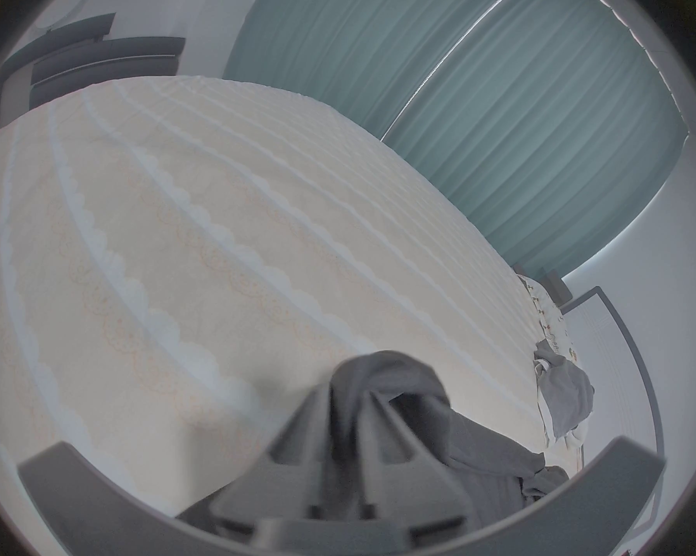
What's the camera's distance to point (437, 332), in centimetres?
21.3 centimetres
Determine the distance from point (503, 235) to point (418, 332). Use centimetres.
149.3 centimetres
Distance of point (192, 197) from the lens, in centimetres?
13.7 centimetres
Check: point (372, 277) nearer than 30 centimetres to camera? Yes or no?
yes
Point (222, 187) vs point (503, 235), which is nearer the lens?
point (222, 187)
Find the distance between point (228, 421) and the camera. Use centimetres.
7.7 centimetres
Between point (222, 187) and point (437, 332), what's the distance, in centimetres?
26.8 centimetres
